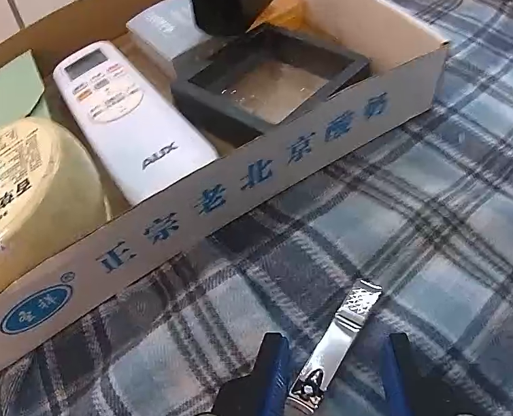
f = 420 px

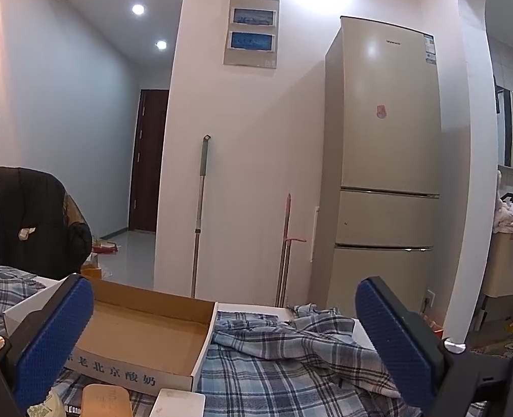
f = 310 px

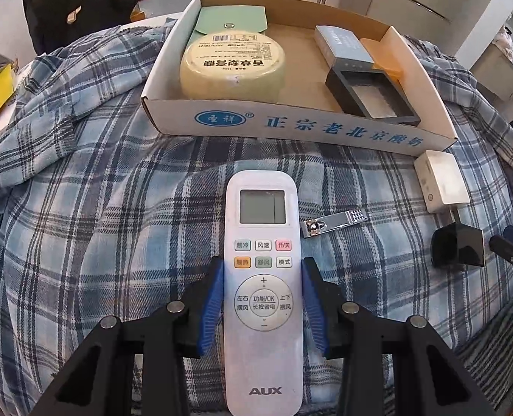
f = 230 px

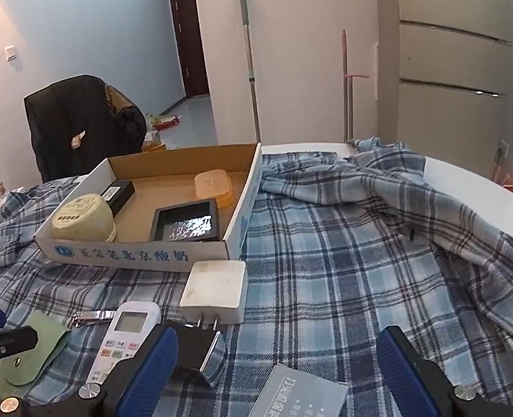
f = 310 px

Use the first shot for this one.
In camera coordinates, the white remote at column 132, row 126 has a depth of 17.9 centimeters.
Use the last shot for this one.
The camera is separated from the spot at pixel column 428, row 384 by 6.6 centimeters.
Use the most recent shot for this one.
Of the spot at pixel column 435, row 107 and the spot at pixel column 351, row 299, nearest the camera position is the spot at pixel column 351, row 299.
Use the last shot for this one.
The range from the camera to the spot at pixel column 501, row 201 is 31.2 centimeters.
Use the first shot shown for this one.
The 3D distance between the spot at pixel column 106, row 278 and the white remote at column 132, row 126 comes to 7.3 centimeters.
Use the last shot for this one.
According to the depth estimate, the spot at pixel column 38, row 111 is 122.2 centimeters from the camera.
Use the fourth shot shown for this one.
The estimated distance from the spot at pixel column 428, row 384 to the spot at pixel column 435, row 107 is 131.2 centimeters.
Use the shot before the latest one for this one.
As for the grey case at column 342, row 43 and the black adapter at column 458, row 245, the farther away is the grey case.
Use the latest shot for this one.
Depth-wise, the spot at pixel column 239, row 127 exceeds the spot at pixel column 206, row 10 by 34.5 centimeters.
